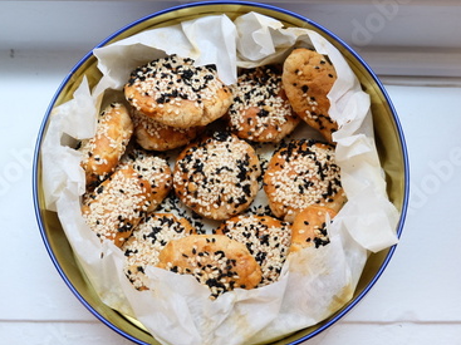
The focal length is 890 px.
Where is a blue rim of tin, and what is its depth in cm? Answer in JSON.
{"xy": [333, 316], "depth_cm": 49.2}
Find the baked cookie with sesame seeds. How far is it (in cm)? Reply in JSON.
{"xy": [212, 262], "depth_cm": 50.2}
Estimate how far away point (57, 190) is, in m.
0.51
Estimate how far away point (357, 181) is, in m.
0.51
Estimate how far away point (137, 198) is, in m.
0.53
